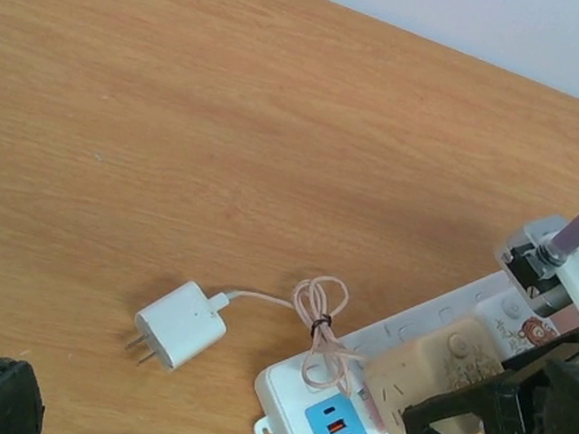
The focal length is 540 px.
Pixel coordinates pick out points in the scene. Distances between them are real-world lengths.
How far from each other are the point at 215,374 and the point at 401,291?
0.560ft

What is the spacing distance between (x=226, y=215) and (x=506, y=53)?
0.447m

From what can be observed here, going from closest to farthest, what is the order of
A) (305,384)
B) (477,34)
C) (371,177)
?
(305,384) < (371,177) < (477,34)

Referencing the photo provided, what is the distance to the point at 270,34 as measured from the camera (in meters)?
0.548

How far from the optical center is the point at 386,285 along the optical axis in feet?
1.447

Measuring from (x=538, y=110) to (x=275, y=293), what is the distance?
0.441m

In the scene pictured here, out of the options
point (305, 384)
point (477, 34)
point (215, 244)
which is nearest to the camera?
point (305, 384)

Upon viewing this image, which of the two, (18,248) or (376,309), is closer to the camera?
(18,248)

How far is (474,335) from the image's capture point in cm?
31.4

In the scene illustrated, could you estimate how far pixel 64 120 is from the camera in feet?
1.355

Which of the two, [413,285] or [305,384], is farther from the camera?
[413,285]

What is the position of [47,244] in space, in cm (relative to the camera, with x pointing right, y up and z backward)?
(-16.5, -1.8, -36.0)

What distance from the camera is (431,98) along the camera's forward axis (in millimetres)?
586

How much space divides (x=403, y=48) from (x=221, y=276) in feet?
1.233

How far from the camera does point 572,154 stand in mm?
626

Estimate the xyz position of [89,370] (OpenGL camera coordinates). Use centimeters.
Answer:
(-12.4, -9.5, -33.0)

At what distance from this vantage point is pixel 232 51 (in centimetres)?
51.7

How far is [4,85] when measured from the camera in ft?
1.347

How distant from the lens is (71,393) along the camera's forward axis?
320 millimetres

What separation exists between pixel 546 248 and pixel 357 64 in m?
0.386

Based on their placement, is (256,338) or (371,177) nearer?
(256,338)

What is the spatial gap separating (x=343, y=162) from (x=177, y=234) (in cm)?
17.6

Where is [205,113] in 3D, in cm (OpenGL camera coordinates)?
(-7.4, 9.1, -46.5)
